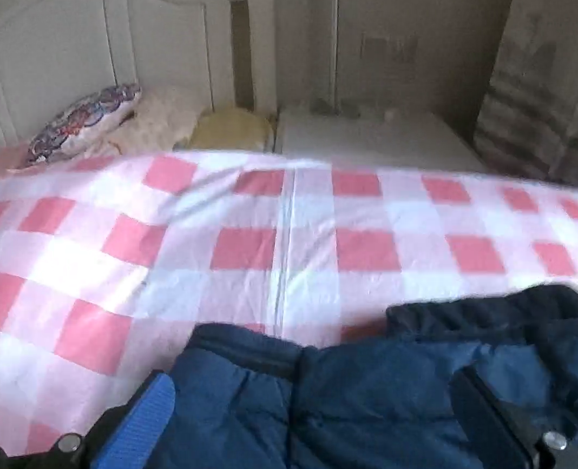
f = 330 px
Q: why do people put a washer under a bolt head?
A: A washer spreads the clamping load over a wider area and protects the surface underneath.
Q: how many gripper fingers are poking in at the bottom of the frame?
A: Two fingers
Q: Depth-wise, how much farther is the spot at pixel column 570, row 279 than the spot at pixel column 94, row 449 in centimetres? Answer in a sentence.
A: It's 21.7cm deeper.
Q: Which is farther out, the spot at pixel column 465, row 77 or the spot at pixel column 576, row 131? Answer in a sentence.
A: The spot at pixel column 465, row 77, it's more distant.
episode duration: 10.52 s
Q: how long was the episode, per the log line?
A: The episode lasted 10.52 s.
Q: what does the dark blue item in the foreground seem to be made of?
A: It seems to be made of fabric, with a soft, padded look.
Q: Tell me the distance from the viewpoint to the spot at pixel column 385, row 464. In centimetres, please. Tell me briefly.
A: 12.8cm from the camera.
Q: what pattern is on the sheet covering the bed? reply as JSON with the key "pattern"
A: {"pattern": "checkered"}
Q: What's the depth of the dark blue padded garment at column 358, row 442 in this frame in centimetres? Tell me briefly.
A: 14.1cm or so.
